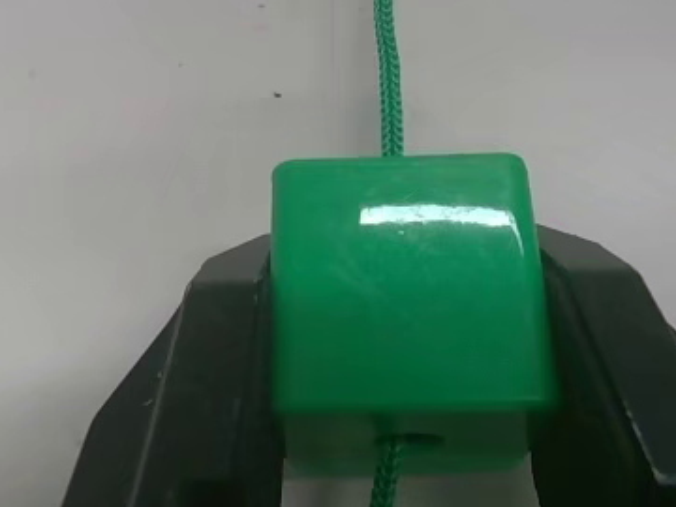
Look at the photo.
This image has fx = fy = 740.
Which lies at the greater depth: point column 365, row 231 or point column 382, row 141? point column 382, row 141
Now find how far the dark green block seen at column 412, row 301 is from point column 235, row 94. In millimetres, please. 57
Is the dark green block seen at column 412, row 301 located more distant from the camera compared to point column 235, row 94? no
Quick one: depth of point column 603, row 173? In millimetres, please. 109
Where along the depth axis is point column 342, row 318, counting from the camera? In millimetres, please. 75
